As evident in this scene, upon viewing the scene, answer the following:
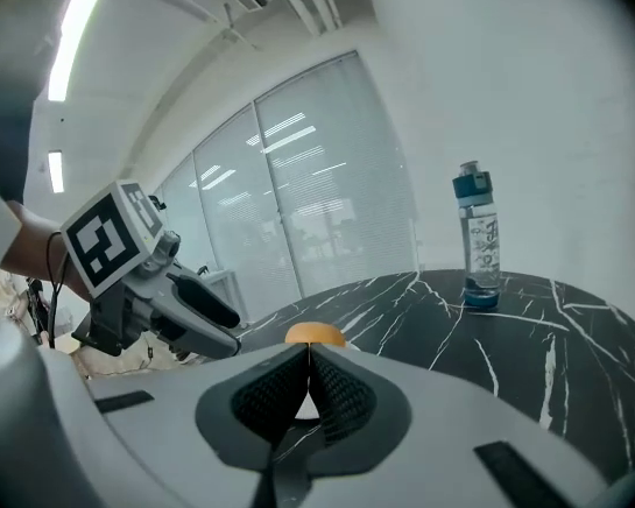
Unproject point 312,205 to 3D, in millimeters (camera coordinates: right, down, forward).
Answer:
(-38, -406, 1451)

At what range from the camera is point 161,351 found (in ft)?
5.158

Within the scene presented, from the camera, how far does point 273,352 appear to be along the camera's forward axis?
0.293ft

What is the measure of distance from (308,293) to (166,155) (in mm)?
3075

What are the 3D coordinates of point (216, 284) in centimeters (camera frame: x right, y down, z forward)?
(-121.5, 36.9, 192.1)

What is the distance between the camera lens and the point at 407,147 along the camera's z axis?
1.075m

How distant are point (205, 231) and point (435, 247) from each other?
2.398 meters

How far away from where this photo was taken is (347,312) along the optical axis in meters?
0.399

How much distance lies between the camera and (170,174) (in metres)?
2.125

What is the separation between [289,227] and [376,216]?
0.760 m

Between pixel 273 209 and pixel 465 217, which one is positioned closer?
pixel 465 217

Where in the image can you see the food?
(316, 332)

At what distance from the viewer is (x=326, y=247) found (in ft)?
4.852

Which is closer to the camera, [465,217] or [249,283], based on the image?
[465,217]

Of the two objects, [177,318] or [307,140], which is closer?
[177,318]

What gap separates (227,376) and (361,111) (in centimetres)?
163.7

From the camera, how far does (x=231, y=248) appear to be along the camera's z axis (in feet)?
6.283

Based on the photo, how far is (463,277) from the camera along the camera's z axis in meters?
0.386
